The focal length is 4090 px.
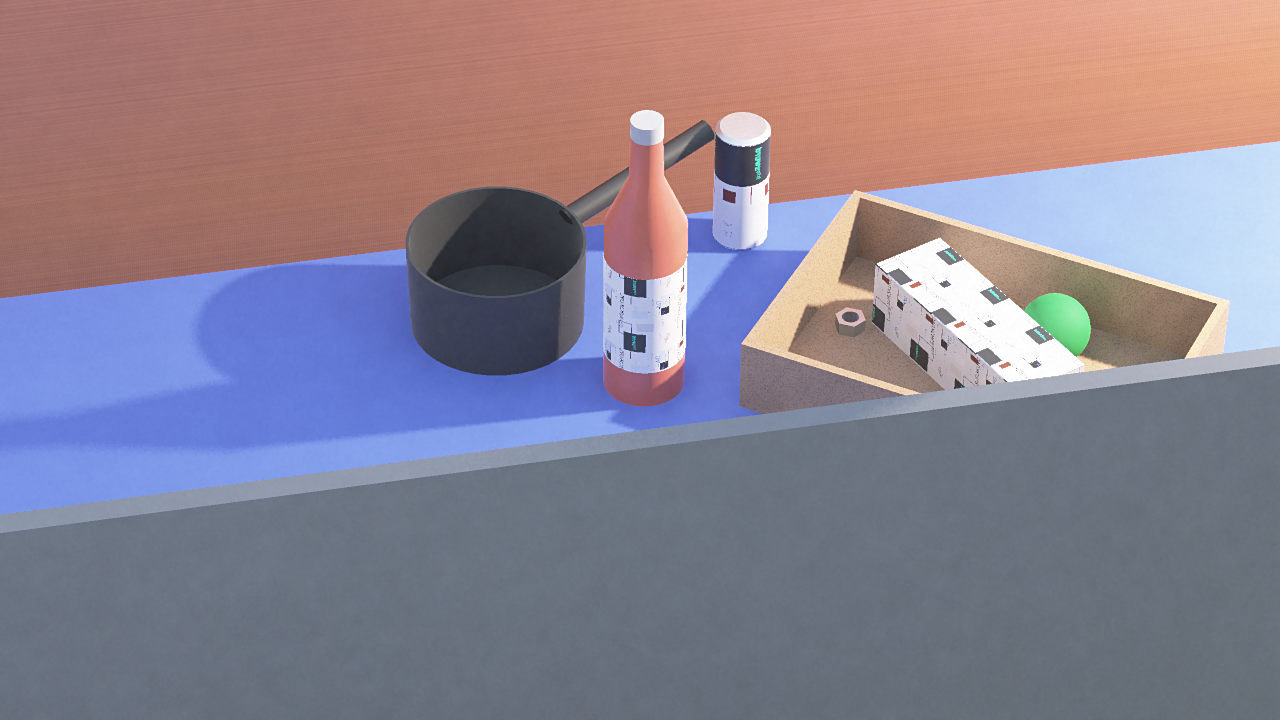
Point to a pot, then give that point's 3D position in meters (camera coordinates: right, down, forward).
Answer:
[508, 271], at (-0.127, -0.085, 3.936)

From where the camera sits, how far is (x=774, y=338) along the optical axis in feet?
12.466

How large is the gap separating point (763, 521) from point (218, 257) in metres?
1.195

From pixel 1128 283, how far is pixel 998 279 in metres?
0.135

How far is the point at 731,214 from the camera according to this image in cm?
393.9

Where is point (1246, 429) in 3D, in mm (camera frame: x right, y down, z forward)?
(460, 53, 3103)

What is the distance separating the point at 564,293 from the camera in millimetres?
3795

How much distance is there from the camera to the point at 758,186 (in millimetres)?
3922

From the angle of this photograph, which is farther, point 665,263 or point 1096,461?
point 665,263

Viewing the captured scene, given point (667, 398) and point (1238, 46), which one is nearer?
point (667, 398)

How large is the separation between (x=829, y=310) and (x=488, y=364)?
33.7 cm

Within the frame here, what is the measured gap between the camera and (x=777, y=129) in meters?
4.158

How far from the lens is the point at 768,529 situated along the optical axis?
3.064 meters

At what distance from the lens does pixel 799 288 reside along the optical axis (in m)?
3.825

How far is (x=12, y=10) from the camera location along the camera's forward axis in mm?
3874

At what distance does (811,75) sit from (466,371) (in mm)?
539

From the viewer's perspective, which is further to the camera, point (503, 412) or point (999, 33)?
point (999, 33)

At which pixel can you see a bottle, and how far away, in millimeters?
[645, 277], 3692 millimeters

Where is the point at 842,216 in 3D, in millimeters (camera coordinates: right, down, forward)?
(193, -137, 3892)
